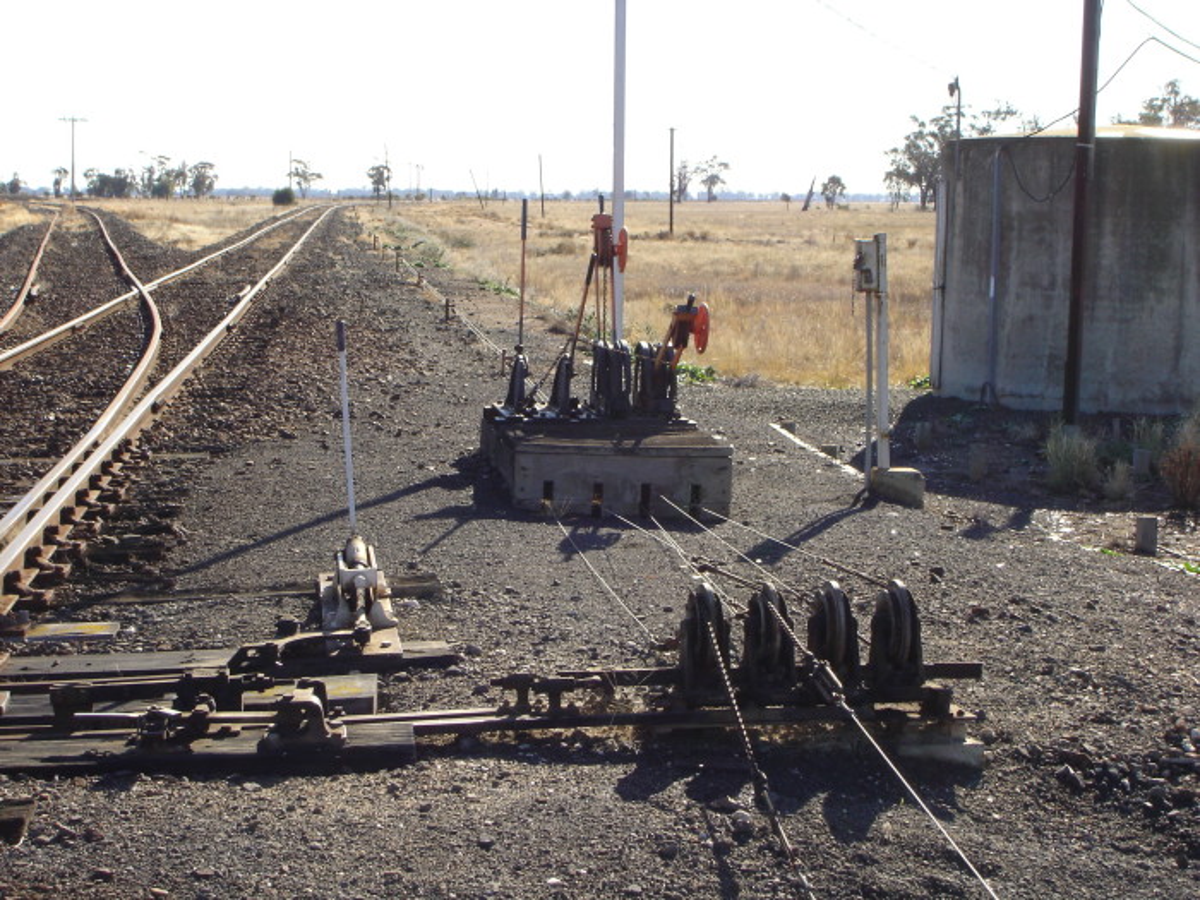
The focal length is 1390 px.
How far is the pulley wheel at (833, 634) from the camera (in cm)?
524.6
